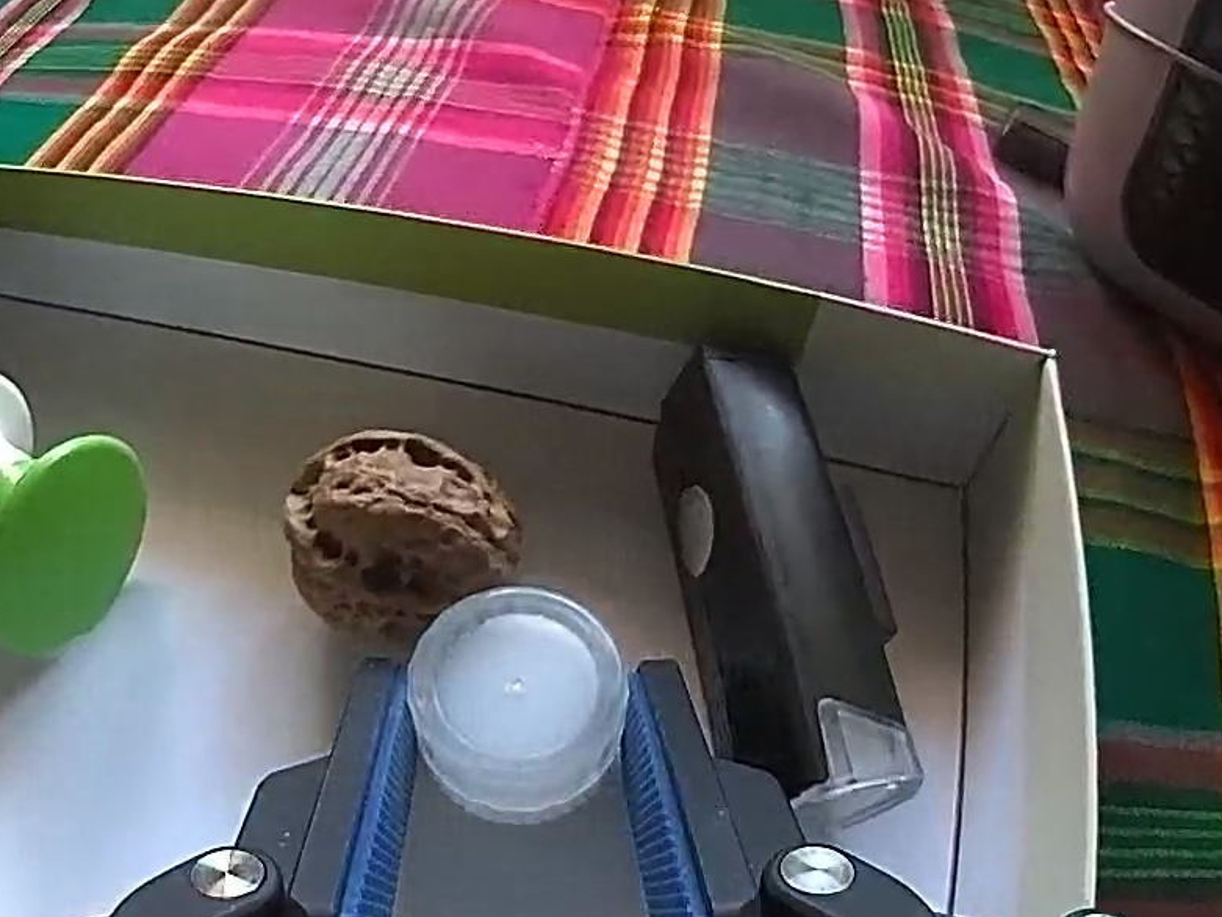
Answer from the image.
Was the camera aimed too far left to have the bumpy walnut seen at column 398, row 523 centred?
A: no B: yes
A: no
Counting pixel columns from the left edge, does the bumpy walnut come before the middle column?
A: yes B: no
A: yes
